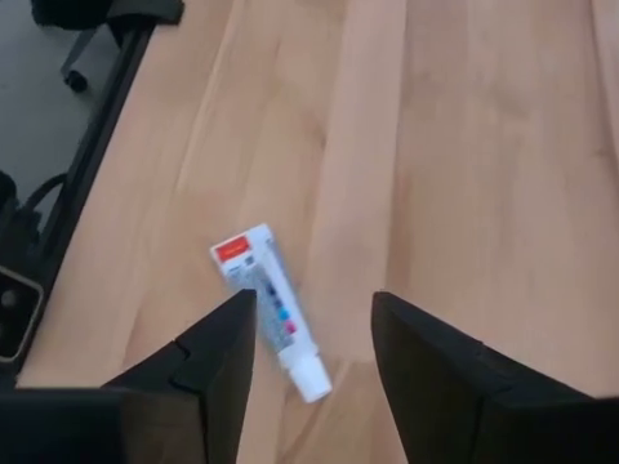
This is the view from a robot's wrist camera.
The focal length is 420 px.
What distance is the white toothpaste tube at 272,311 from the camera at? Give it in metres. Approximately 0.214 m
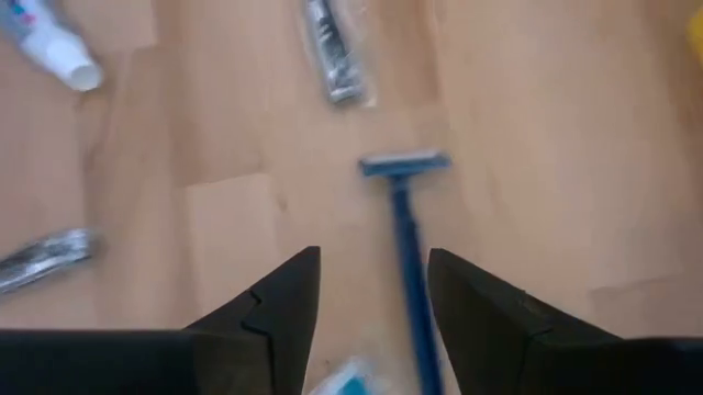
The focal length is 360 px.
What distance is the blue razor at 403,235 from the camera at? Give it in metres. Approximately 0.166 m
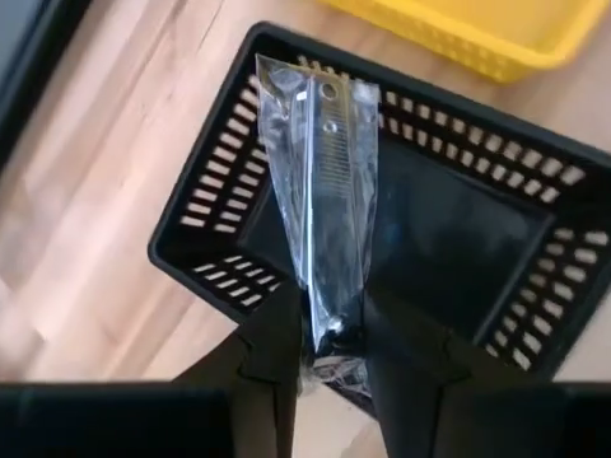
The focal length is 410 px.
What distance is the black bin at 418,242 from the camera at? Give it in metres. Approximately 0.192 m
